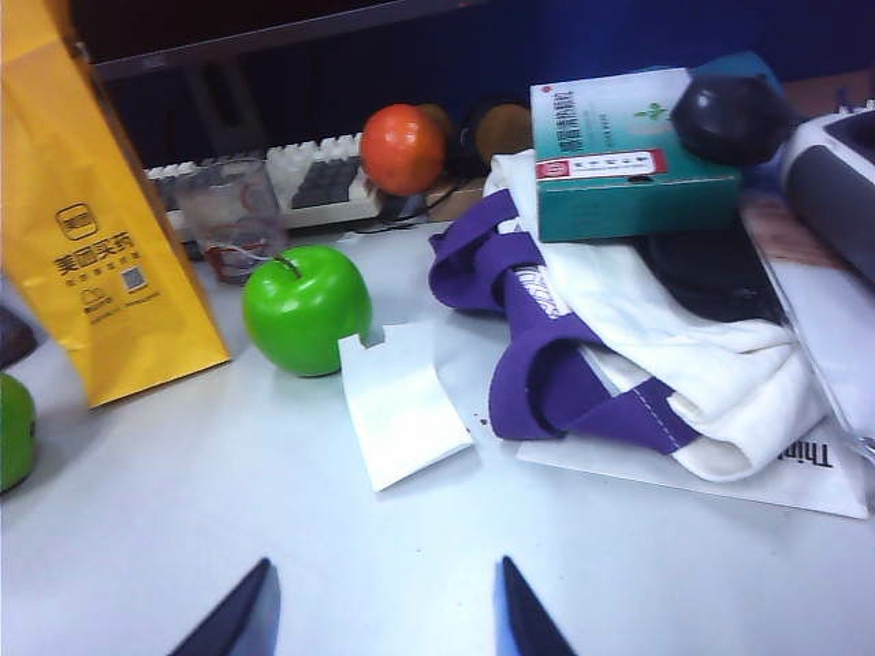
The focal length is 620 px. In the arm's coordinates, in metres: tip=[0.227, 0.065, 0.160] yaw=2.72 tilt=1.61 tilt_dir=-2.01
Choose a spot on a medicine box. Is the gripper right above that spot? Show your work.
Medicine box: pixel (630, 155)
Where the gripper would land: below the image
Offset right in the image ≈ 0.106 m
Offset up in the image ≈ 0.295 m
Image right, in the arm's axes = (cos(yaw), sin(yaw)) = (cos(2.72), sin(2.72)) = (-0.912, 0.409)
Image up, in the arm's axes = (-sin(yaw), cos(yaw)) = (-0.409, -0.912)
Move = offset right × image right + offset up × image up = 0.106 × (-0.912, 0.409) + 0.295 × (-0.409, -0.912) = (-0.217, -0.226) m
Target = tip + move = (0.227, 0.065) + (-0.217, -0.226) = (0.010, -0.161) m
Distance to move = √((-0.217)² + (-0.226)²) = 0.313 m
Lined up (within 0.02 m)? 0.313 ≥ 0.02, so no
